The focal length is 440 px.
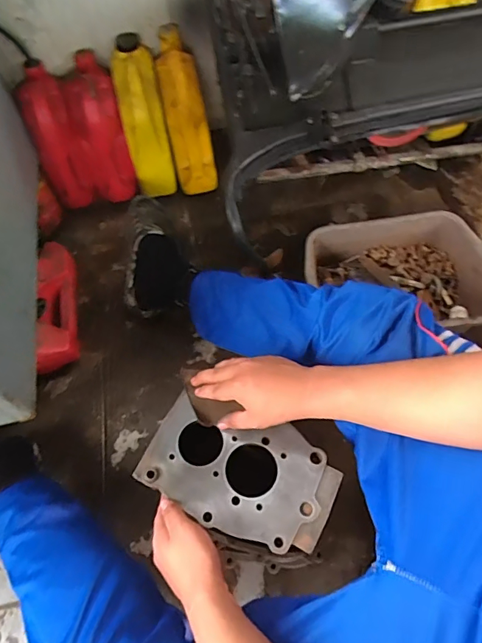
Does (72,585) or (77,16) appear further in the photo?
(77,16)

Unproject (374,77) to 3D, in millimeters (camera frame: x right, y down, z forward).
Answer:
(237, -433, 784)

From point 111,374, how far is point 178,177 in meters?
0.503

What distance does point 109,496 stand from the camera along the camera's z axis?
830mm

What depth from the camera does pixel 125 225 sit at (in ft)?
3.351

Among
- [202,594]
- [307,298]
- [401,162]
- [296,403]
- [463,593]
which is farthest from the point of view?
[401,162]

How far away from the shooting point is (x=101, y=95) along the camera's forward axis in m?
0.919

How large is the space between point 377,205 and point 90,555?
0.942 meters

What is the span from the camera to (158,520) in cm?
54.8

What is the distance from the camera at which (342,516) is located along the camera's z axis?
73.7 cm

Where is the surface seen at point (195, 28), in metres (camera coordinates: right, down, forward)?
(-0.094, -0.607, 0.915)

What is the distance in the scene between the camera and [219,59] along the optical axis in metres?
0.722

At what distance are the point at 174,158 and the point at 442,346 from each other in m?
0.752

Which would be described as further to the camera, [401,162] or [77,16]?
[401,162]

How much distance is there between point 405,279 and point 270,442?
1.578ft

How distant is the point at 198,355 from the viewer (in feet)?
2.971

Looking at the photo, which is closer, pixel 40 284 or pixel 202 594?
pixel 202 594

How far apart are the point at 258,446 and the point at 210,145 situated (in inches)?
29.66

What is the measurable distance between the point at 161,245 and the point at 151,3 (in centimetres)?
47.8

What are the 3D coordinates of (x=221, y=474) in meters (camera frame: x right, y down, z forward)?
(-0.025, 0.197, 0.568)

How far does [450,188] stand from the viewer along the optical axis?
109.2 centimetres

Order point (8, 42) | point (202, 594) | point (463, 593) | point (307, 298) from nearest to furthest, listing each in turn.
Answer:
point (463, 593)
point (202, 594)
point (307, 298)
point (8, 42)

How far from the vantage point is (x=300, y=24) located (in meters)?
0.654
